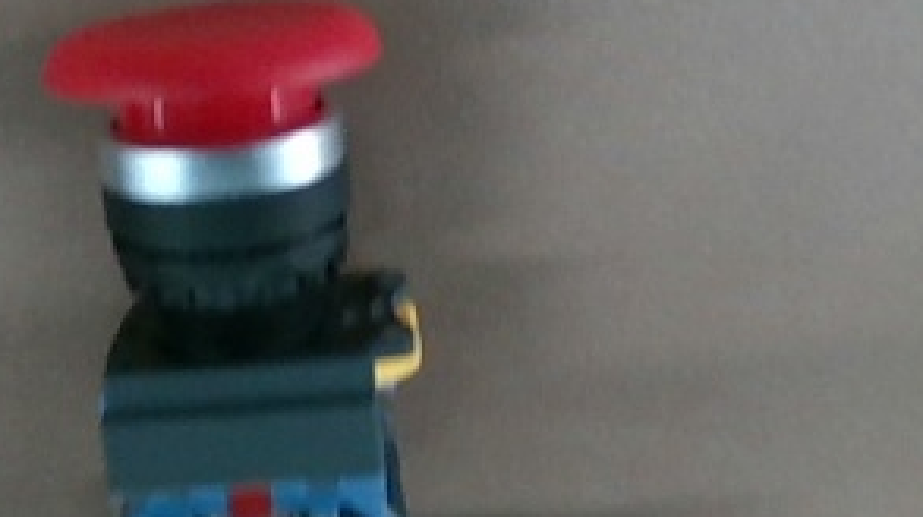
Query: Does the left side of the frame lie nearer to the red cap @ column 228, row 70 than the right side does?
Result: Yes.
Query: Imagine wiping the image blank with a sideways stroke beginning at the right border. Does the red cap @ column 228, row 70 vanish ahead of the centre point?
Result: No.
